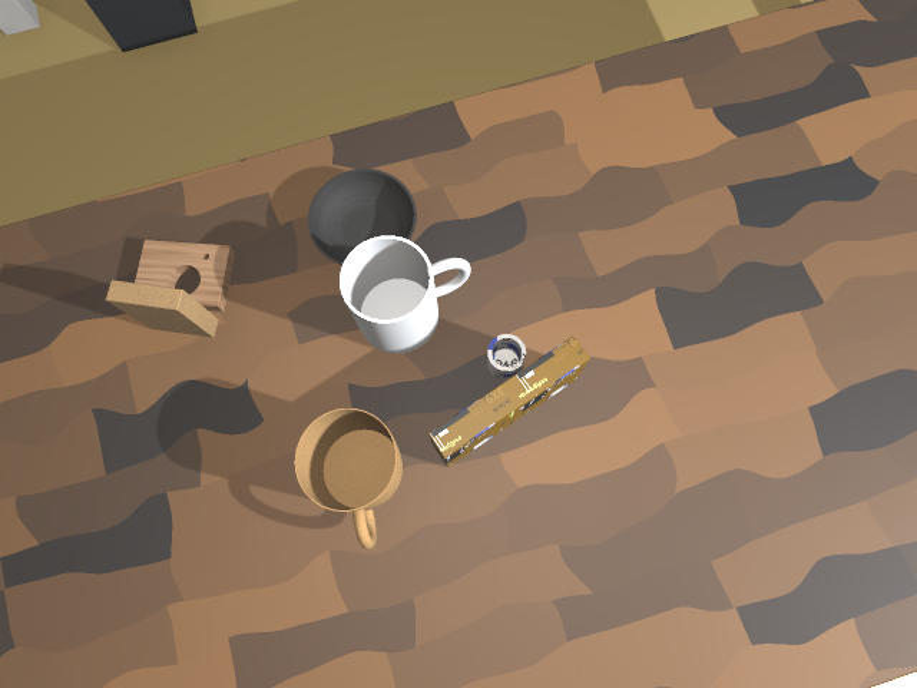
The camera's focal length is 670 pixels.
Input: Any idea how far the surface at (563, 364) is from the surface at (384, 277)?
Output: About 20.6 cm.
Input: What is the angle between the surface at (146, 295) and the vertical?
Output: About 90 deg.
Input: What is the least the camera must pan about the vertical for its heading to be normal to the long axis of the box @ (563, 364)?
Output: About 34 deg.
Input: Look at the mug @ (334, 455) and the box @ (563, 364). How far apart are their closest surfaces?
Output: About 2.8 cm.
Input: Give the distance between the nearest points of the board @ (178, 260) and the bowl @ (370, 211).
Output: About 8.3 cm.
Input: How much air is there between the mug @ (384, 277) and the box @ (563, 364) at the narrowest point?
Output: About 8.8 cm.
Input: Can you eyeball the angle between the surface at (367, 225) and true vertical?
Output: About 90 deg.
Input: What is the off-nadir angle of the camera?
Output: About 16 deg.
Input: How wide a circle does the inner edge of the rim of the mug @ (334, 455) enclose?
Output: About 8.0 cm.
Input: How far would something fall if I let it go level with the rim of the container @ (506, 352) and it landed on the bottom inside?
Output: About 3.4 cm.
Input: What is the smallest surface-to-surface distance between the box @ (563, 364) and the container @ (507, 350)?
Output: About 1.0 cm.
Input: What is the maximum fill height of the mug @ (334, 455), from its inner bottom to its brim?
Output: About 8.4 cm.
